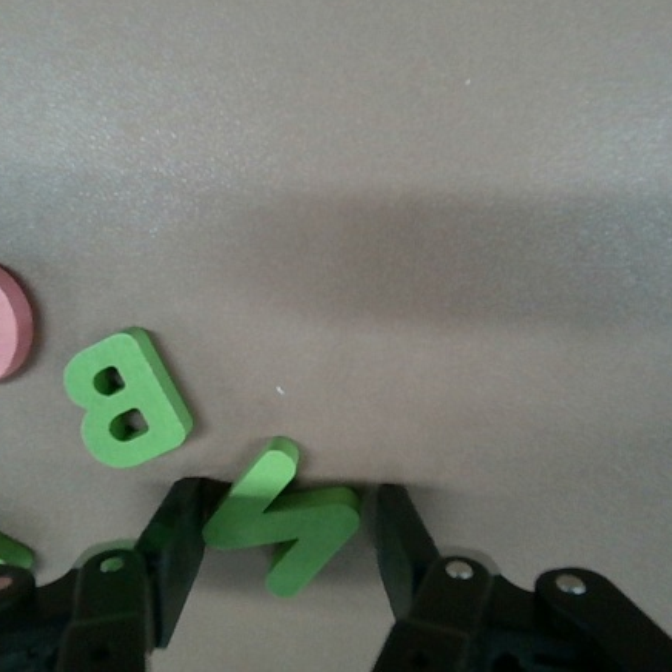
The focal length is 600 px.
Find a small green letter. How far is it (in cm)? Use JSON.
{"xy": [117, 378], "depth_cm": 15.0}
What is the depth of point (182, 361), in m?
0.15
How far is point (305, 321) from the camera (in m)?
0.15
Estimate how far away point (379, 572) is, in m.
0.16
